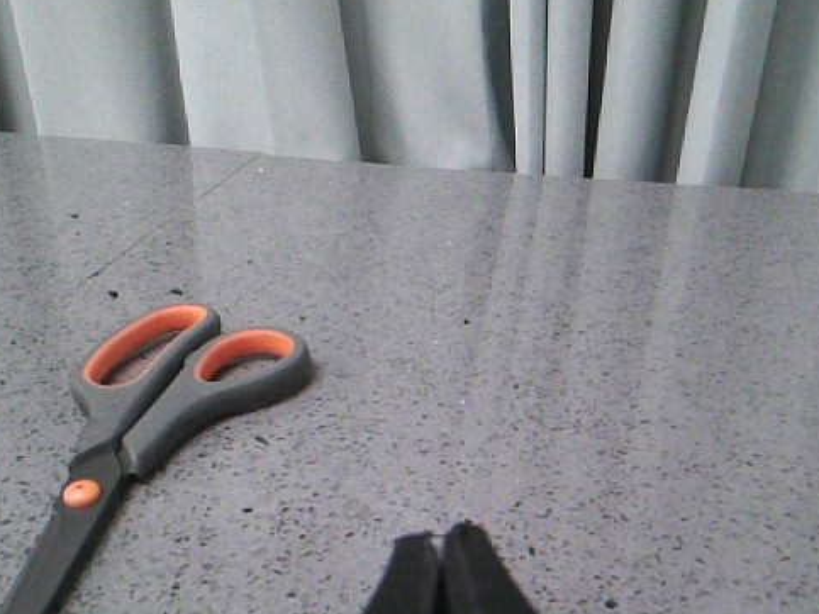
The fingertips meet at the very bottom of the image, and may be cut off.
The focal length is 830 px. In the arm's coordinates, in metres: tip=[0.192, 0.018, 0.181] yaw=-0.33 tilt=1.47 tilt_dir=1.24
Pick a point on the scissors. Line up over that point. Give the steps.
Scissors: at (194, 384)
Where the gripper would land: below the picture
Offset right in the picture ≈ -0.085 m
Offset up in the picture ≈ 0.168 m
Picture right, in the arm's axes = (cos(yaw), sin(yaw)) = (cos(-0.33), sin(-0.33)) = (0.946, -0.324)
Picture up, in the arm's axes = (-sin(yaw), cos(yaw)) = (0.324, 0.946)
Move = offset right × picture right + offset up × picture up = -0.085 × (0.946, -0.324) + 0.168 × (0.324, 0.946) = (-0.026, 0.186) m
New position = tip + move = (0.192, 0.018) + (-0.026, 0.186) = (0.166, 0.204) m
Distance to move = √((-0.026)² + 0.186²) = 0.188 m
Lined up to begin with (within 0.02 m)? 0.188 ≥ 0.02, so no
